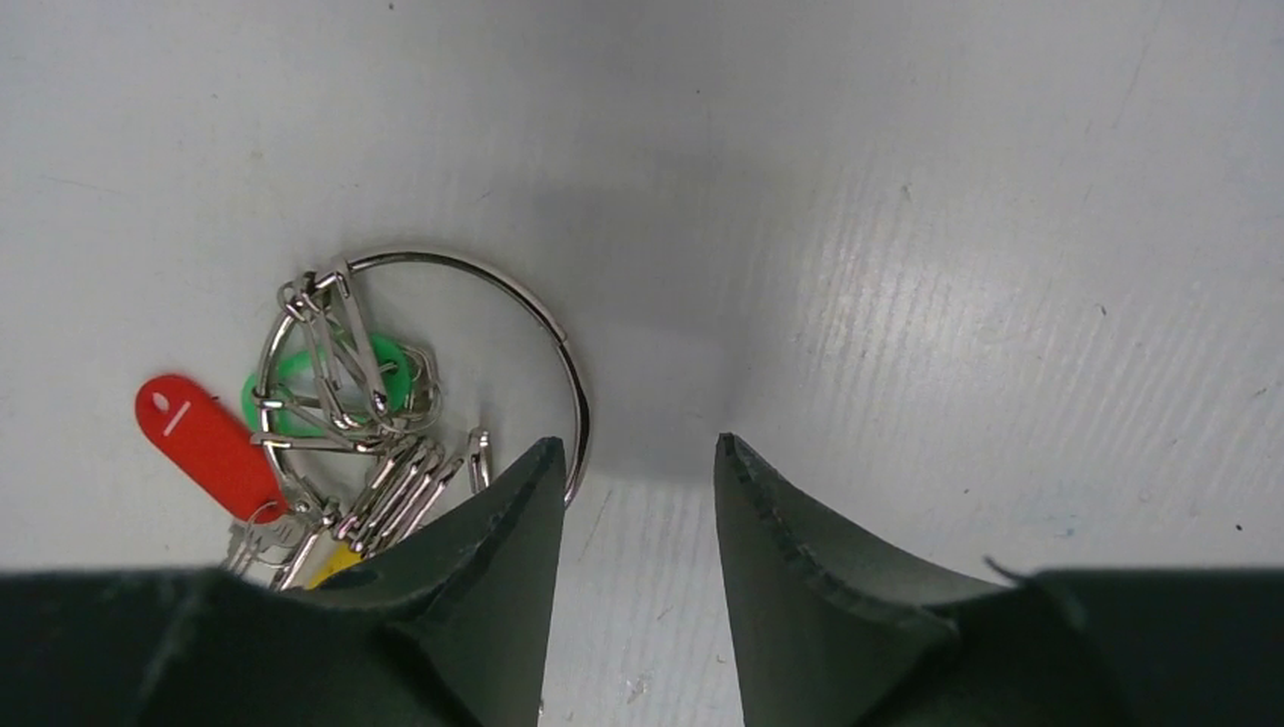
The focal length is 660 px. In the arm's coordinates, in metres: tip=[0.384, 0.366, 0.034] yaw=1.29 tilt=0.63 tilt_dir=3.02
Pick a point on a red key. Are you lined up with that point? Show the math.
Red key: at (190, 424)
Where the gripper would land if it went straight down: (643, 429)
Gap right in the picture ≈ -0.121 m
Gap up in the picture ≈ -0.003 m
Picture right, in the arm's axes = (cos(yaw), sin(yaw)) = (cos(1.29), sin(1.29)) = (0.277, 0.961)
Picture up, in the arm's axes = (-sin(yaw), cos(yaw)) = (-0.961, 0.277)
Move = gap right × picture right + gap up × picture up = -0.121 × (0.277, 0.961) + (-0.003) × (-0.961, 0.277) = (-0.031, -0.117) m
Goal = tip + move = (0.384, 0.366) + (-0.031, -0.117) = (0.353, 0.249) m
Length of the move = √((-0.031)² + (-0.117)²) = 0.121 m
Lined up (within 0.02 m)? 0.121 ≥ 0.02, so no
